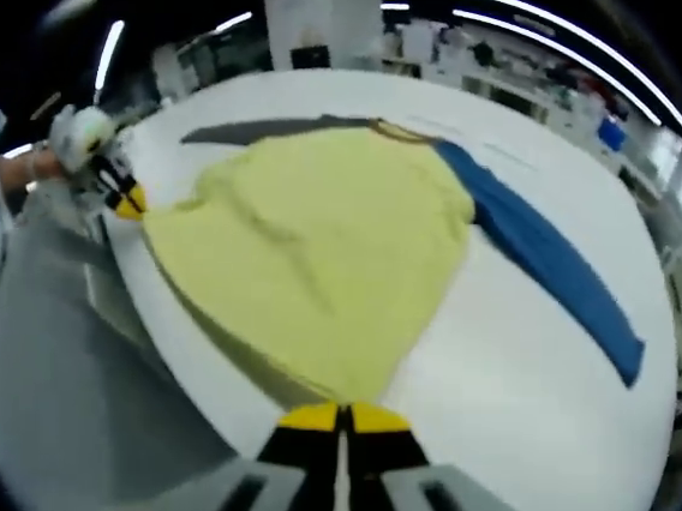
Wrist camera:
(1) What's the distance to point column 418, row 314 from the camera position? A rough figure will do.
Solution: roughly 7 inches
(2) What's the distance to the white table at column 520, row 371 from the camera position? A rough figure will do.
Solution: roughly 6 inches
(3) What's the distance to point column 313, row 318 from the camera position? A rough figure will do.
Solution: roughly 7 inches
(4) What's the distance to the blue sleeve at column 544, row 257 from the camera position? A rough figure will do.
Solution: roughly 9 inches
